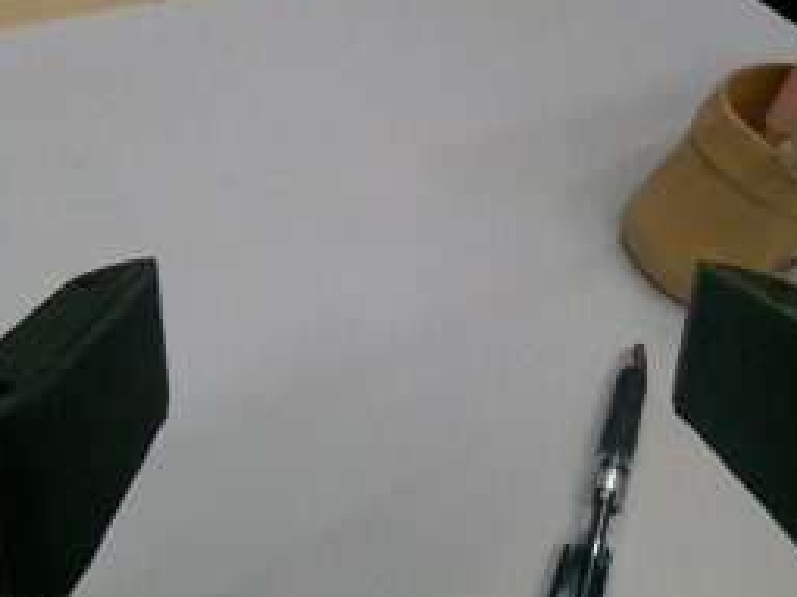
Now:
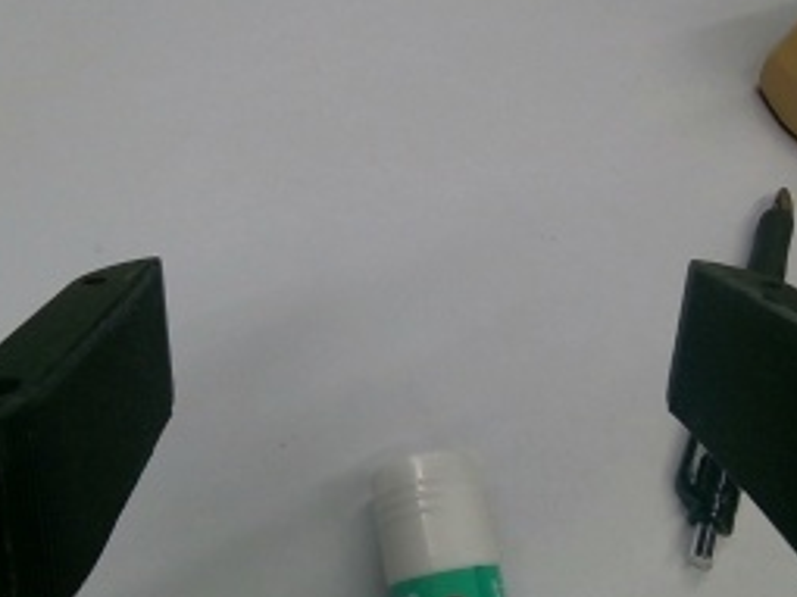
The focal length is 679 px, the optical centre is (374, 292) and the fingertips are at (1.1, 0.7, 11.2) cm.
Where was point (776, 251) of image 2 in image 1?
[627, 415]
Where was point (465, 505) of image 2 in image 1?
out of view
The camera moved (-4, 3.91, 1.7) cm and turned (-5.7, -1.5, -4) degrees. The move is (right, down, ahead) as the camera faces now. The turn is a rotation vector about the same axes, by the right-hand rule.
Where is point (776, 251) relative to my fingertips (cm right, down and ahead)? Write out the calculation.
Same point in image 1: (627, 415)
Lens distortion: small
With the camera's turn undone = (627, 415) rotated by (5.7, 1.5, 4) degrees = (637, 365)
Disparity in x = 637 - 776 = -139 px
Pixels from centre = 637 - 374 = 263 px
Depth = (focal length × move right - pixels from centre × move ahead) / disparity = (679 × (-4) - 263 × 1.7) / (-139) = (-2716 - 447.1) / (-139) = -3163.1 / (-139) = 22.8 cm
Right of the camera = (x - centre x) × depth / focal length = (776 - 374) × 22.8 / 679 = 13.5 cm
Down from the camera = (y - centre y) × depth / focal length = (251 - 292) × 22.8 / 679 = -1.4 cm
From the fingertips = (right, down, depth) - fingertips = (13.5, -1.4, 22.8) - (1.1, 0.7, 11.2) = (12.4, -2.1, 11.6) cm
If I closed now, would that point be between the fingertips? no
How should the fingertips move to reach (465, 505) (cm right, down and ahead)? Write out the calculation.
Same point in image 1: out of view, so can't triangulate
Depth ≈ 15.0 cm
Right of the camera = (x - centre x) × depth / focal length = (465 - 374) × 15.0 / 679 = 2.0 cm
Down from the camera = (y - centre y) × depth / focal length = (505 - 292) × 15.0 / 679 = 4.7 cm
From the fingertips = (right, down, depth) - fingertips = (2.0, 4.7, 15.0) - (1.1, 0.7, 11.2) = (0.9, 4.0, 3.8) cm
If I closed now, would that point be between the fingertips? no
